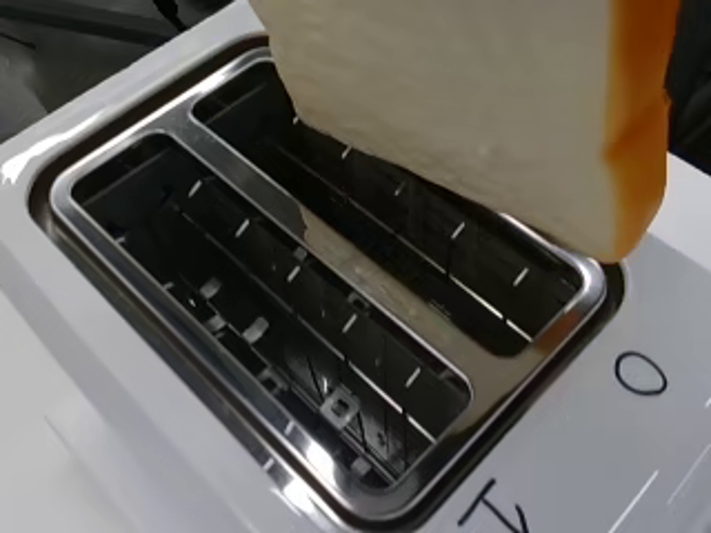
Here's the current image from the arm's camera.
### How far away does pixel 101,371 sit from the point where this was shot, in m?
roughly 0.181 m

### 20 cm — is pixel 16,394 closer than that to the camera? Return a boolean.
false

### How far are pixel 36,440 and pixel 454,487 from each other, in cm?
roughly 30.3 cm

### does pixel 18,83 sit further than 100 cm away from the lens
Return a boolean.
true

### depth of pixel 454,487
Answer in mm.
roughly 158 mm

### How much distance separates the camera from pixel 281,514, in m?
roughly 0.157 m

